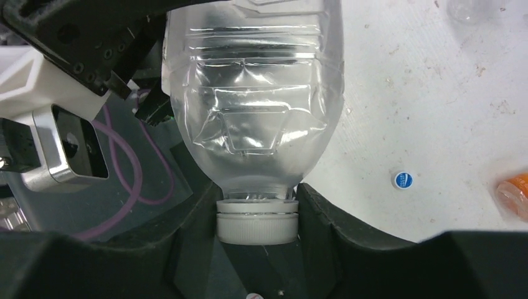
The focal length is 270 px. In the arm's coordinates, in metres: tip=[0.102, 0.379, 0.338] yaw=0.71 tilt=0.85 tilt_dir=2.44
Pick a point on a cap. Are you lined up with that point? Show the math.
Cap: at (257, 222)
Spot straight below the gripper: (256, 182)
Gap right in the picture ≈ 0.009 m
Gap up in the picture ≈ -0.009 m
Picture right, in the arm's axes = (cos(yaw), sin(yaw)) = (cos(0.71), sin(0.71)) = (0.758, 0.652)
Picture up, in the arm's axes = (-sin(yaw), cos(yaw)) = (-0.652, 0.758)
Move = gap right × picture right + gap up × picture up = 0.009 × (0.758, 0.652) + (-0.009) × (-0.652, 0.758) = (0.013, -0.001) m
New position = tip + move = (0.102, 0.379) + (0.013, -0.001) = (0.115, 0.378) m
Length of the move = √(0.013² + (-0.001)²) = 0.013 m
Lined up (within 0.02 m)? 0.013 < 0.02, so yes
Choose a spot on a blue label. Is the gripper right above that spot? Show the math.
Blue label: at (404, 179)
Spot straight below the gripper: (256, 182)
Gap right in the picture ≈ 0.178 m
Gap up in the picture ≈ -0.040 m
Picture right, in the arm's axes = (cos(yaw), sin(yaw)) = (cos(0.71), sin(0.71)) = (0.758, 0.652)
Picture up, in the arm's axes = (-sin(yaw), cos(yaw)) = (-0.652, 0.758)
Move = gap right × picture right + gap up × picture up = 0.178 × (0.758, 0.652) + (-0.040) × (-0.652, 0.758) = (0.161, 0.086) m
New position = tip + move = (0.102, 0.379) + (0.161, 0.086) = (0.263, 0.465) m
Length of the move = √(0.161² + 0.086²) = 0.183 m
Lined up (within 0.02 m)? 0.183 ≥ 0.02, so no
